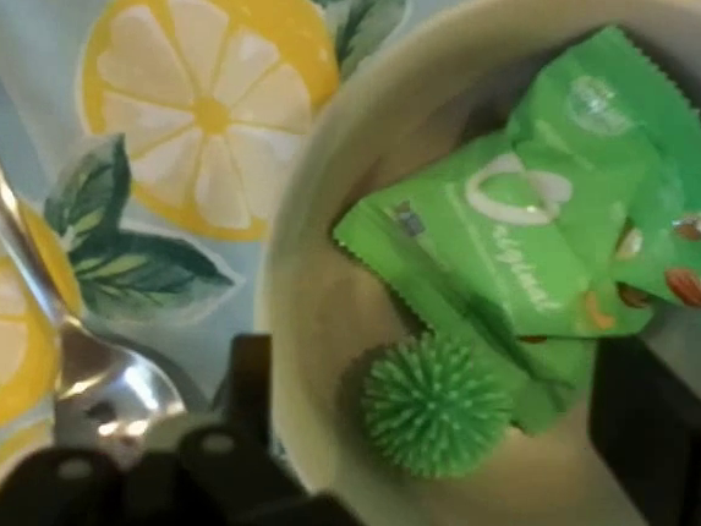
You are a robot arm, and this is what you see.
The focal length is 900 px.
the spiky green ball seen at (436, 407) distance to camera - 0.25 m
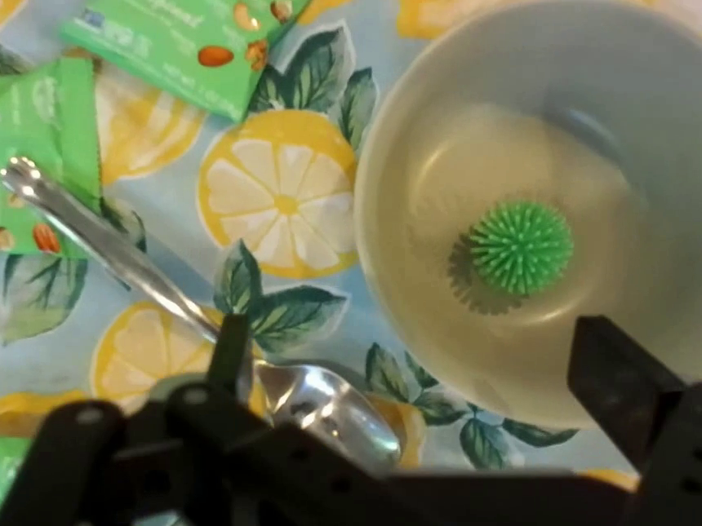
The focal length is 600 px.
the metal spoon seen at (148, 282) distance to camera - 0.25 m
